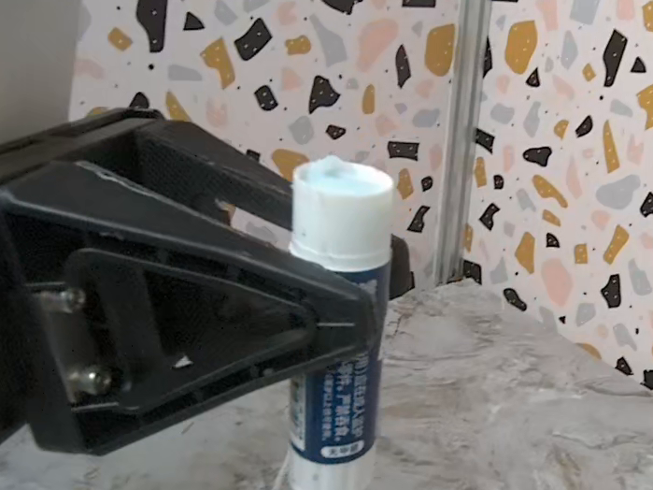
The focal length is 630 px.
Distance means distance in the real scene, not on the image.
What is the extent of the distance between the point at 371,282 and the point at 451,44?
30.87 inches

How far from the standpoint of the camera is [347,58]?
2.689 feet

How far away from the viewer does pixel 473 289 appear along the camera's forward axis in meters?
0.906

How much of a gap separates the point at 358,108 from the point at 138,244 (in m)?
0.711

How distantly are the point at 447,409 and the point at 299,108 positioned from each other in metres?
0.385

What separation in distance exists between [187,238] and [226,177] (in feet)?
0.124

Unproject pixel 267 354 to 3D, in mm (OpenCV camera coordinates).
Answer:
(-12, 25, 163)

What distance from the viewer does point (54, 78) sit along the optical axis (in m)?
0.192

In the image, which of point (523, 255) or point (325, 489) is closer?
point (325, 489)

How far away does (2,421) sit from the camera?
18.1 centimetres

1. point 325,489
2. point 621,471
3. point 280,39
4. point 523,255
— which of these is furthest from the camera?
point 523,255

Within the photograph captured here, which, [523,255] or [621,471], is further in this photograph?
[523,255]

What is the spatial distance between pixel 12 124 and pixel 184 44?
1.889 feet

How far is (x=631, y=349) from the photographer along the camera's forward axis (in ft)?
2.339

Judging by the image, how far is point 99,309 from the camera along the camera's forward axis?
17.4 centimetres

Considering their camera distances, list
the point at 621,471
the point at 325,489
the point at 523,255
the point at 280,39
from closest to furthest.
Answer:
the point at 325,489
the point at 621,471
the point at 280,39
the point at 523,255

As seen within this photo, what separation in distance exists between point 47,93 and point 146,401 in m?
0.079

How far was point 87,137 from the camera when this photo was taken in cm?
19.2

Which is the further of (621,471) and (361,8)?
(361,8)

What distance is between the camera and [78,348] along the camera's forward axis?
173 mm

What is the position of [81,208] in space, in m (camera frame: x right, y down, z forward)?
(-0.049, -0.006, 0.158)

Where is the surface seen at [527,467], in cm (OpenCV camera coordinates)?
(18.7, 19.7, 55.7)

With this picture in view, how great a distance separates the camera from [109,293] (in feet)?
0.555
